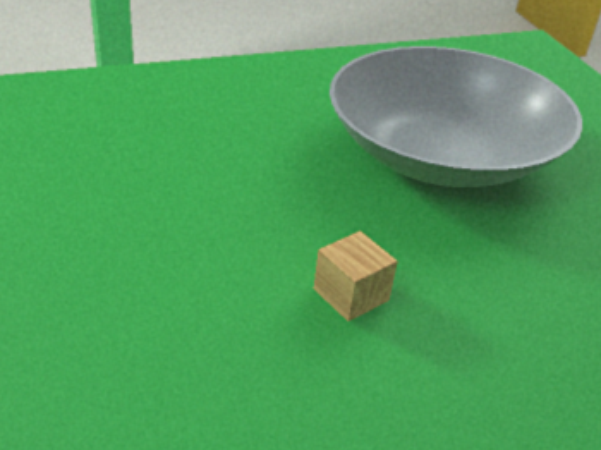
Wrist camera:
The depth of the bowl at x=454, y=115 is 55.8 cm.
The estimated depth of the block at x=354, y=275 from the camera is 37.7 cm.
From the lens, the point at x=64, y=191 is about 45.8 cm away.
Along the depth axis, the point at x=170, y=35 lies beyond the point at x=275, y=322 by 232.4 cm.
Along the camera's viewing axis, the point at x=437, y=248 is 44.5 cm out.
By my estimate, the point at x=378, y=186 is 49.0 cm from the camera.
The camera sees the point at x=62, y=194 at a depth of 45.5 cm.
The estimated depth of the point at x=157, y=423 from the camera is 33.1 cm.
